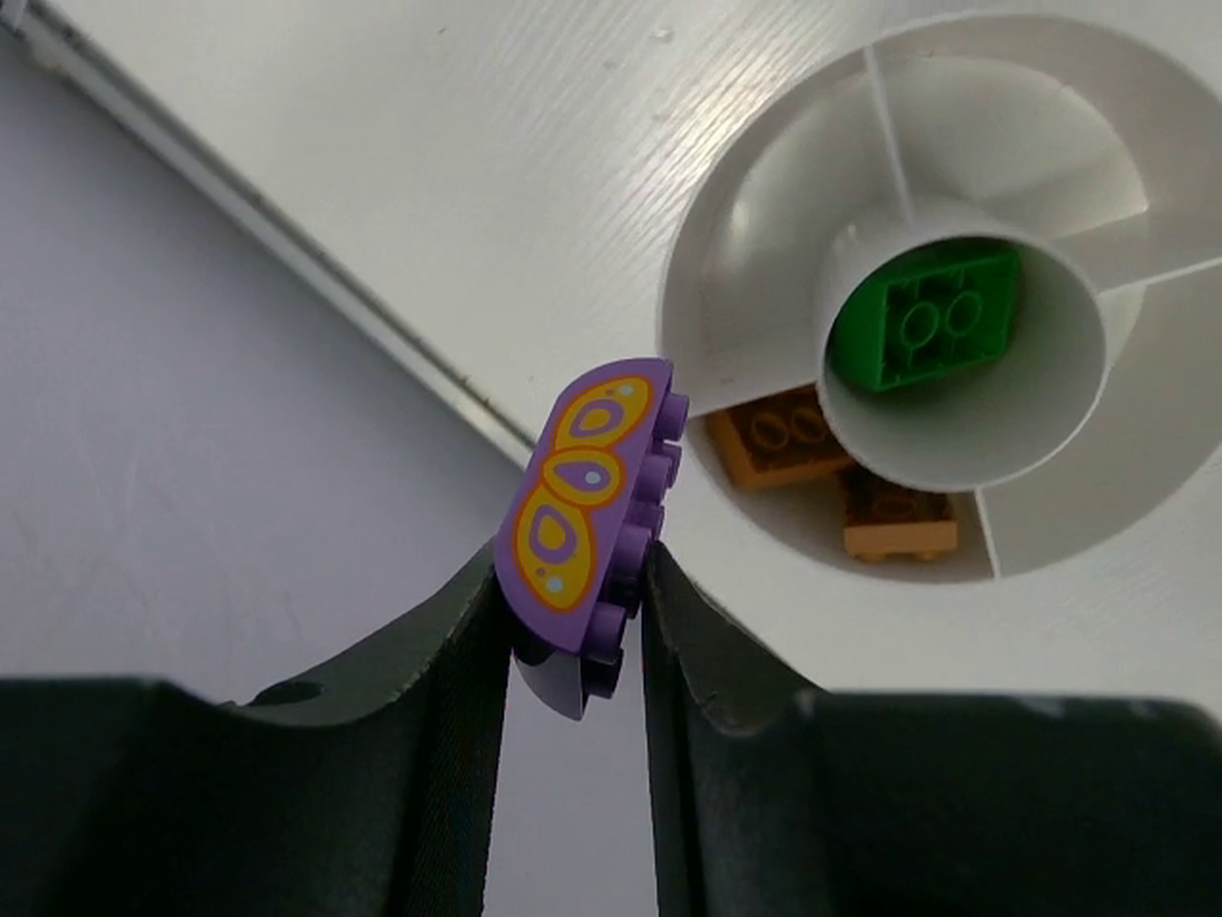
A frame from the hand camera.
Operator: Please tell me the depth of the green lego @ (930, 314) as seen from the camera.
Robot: The picture puts the green lego @ (930, 314) at a depth of 20.9 centimeters.
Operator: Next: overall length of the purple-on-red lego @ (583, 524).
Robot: A ruler laid along the purple-on-red lego @ (583, 524) would read about 6.5 centimeters.
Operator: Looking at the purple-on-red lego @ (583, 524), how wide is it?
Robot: The width of the purple-on-red lego @ (583, 524) is 2.5 centimeters.
